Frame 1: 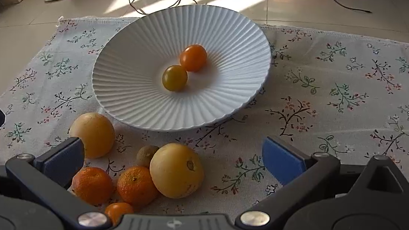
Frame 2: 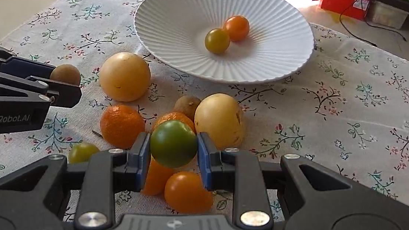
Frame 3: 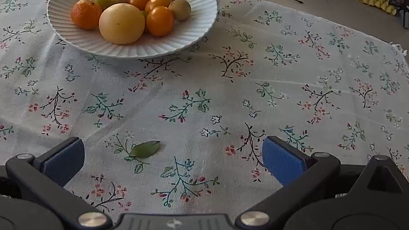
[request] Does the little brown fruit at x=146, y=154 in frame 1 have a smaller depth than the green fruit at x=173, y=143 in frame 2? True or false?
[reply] False
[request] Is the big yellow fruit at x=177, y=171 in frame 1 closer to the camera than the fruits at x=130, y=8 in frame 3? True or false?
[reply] True
